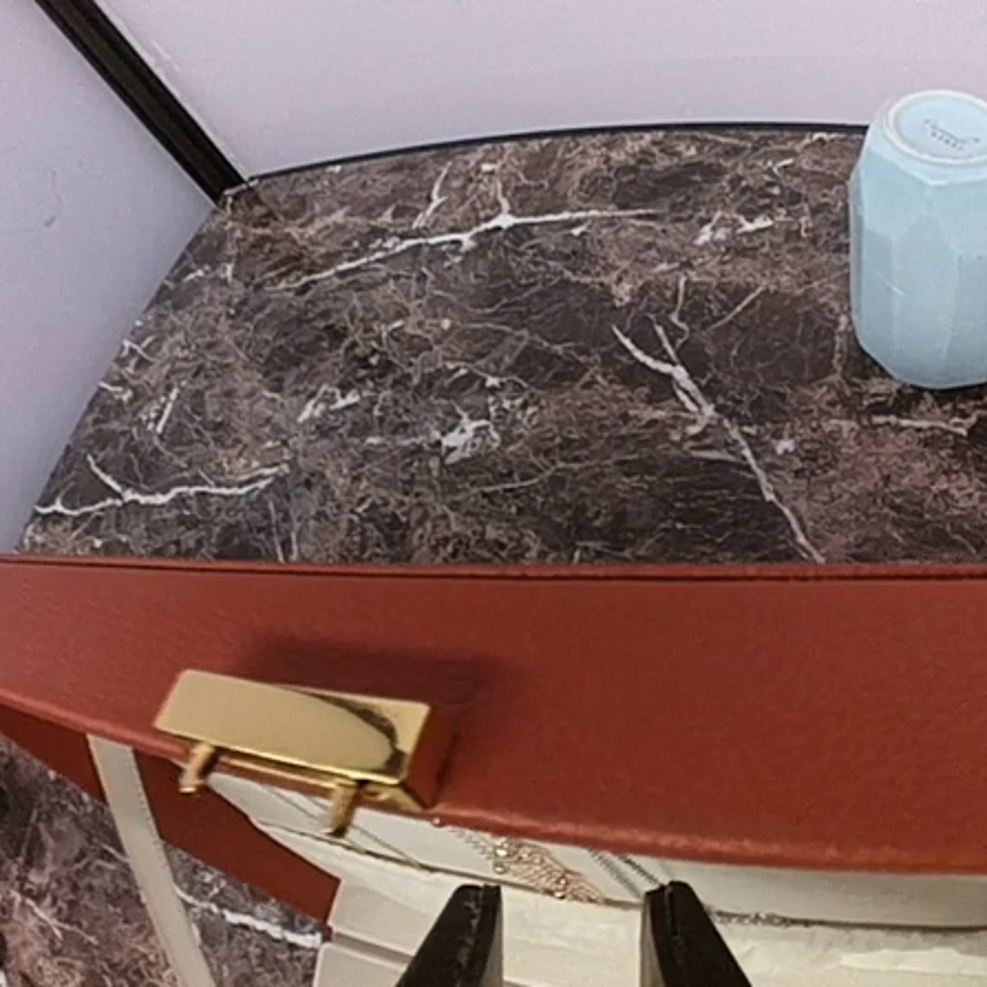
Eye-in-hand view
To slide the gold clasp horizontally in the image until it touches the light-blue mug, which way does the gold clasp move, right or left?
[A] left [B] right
[B]
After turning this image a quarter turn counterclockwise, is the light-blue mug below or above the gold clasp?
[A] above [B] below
[A]
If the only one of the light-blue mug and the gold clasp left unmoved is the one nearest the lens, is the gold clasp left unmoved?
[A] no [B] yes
[B]
